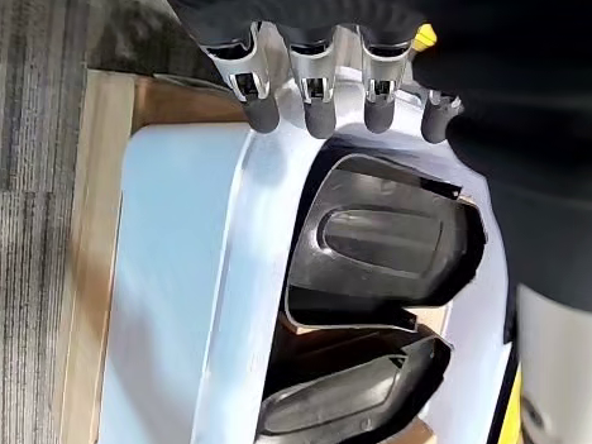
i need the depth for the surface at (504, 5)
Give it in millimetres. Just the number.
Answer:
46
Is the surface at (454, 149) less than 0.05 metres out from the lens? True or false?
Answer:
false
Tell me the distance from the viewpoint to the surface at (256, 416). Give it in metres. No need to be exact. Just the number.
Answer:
0.18
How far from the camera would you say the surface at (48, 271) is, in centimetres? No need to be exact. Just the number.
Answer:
55
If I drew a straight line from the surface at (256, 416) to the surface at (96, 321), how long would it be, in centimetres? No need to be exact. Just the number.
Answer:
33
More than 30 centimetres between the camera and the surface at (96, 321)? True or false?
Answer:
true
